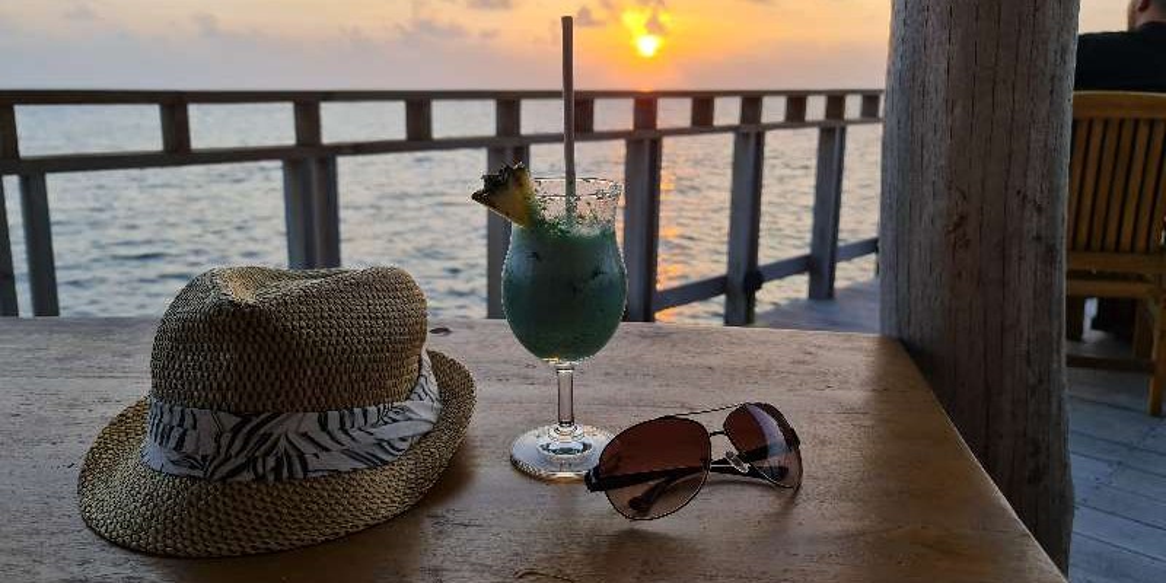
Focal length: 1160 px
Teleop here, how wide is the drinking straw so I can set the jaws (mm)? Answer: 7
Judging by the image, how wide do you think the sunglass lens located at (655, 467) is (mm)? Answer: 57
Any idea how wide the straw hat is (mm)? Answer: 224
